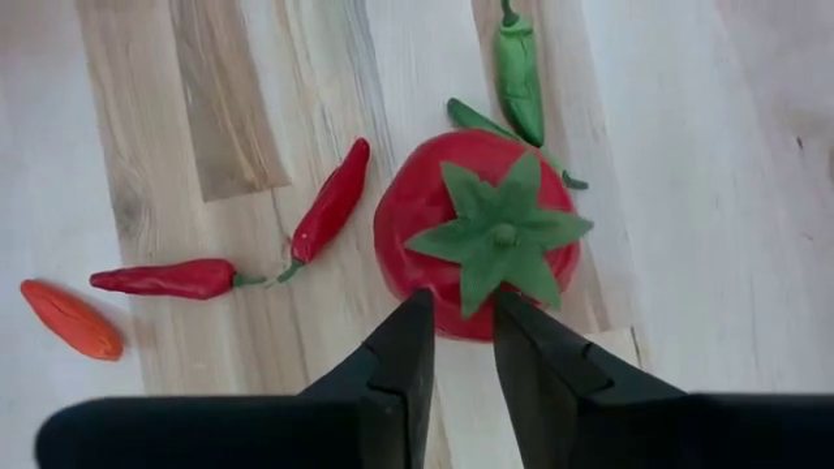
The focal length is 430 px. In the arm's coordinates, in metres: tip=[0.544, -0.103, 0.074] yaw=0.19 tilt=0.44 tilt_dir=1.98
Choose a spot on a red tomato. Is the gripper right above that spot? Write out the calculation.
Red tomato: at (476, 235)
Going straight down, the gripper lands at: (462, 308)
Error right in the picture ~ 0.004 m
Error up in the picture ~ 0.019 m
Picture right, in the arm's axes = (cos(yaw), sin(yaw)) = (cos(0.19), sin(0.19)) = (0.982, 0.189)
Picture up, in the arm's axes = (-sin(yaw), cos(yaw)) = (-0.189, 0.982)
Move = error right * picture right + error up * picture up = 0.004 * (0.982, 0.189) + 0.019 * (-0.189, 0.982) = (0.000, 0.019) m
New position = tip + move = (0.544, -0.103) + (0.000, 0.019) = (0.544, -0.084) m
Distance to move = sqrt(0.000**2 + 0.019**2) = 0.019 m
Lined up (within 0.02 m)? 0.019 < 0.02, so yes
